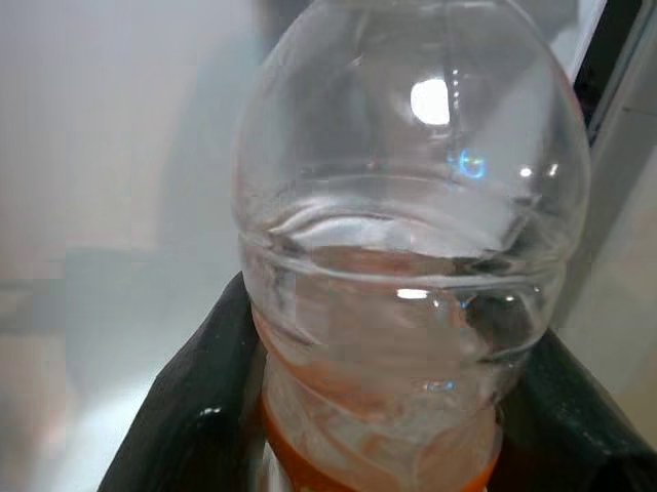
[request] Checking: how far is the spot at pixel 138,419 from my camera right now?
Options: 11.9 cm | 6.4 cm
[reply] 6.4 cm
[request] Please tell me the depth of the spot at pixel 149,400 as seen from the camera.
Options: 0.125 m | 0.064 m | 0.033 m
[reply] 0.064 m
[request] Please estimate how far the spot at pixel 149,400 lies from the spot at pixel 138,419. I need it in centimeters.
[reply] 0.4 cm
